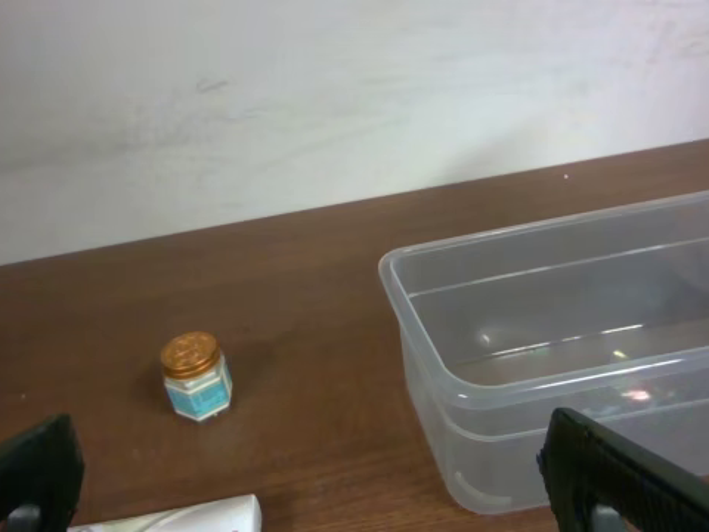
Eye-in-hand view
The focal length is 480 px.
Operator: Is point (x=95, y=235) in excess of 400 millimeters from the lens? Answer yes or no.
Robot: yes
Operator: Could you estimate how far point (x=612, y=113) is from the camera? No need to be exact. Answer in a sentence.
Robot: The depth is 643 millimeters.
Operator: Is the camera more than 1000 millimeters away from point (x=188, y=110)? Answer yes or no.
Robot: no
